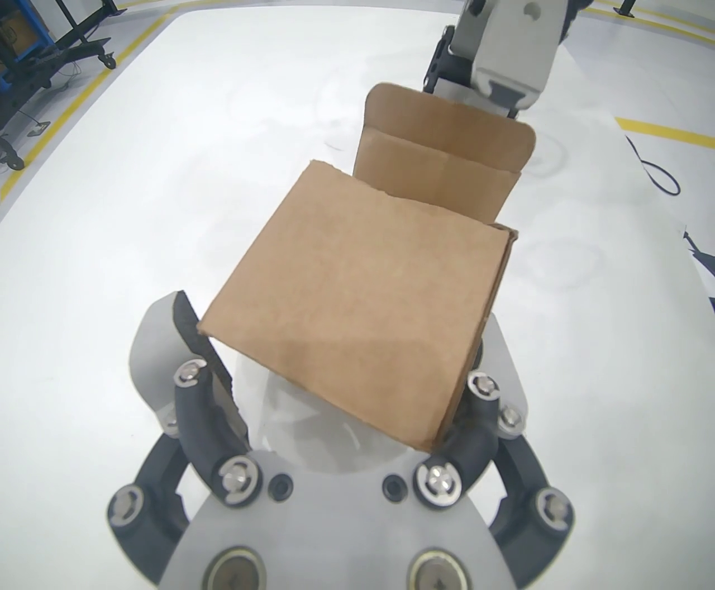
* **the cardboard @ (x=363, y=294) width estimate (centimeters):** 9.1
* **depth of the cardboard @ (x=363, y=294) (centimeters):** 9.3
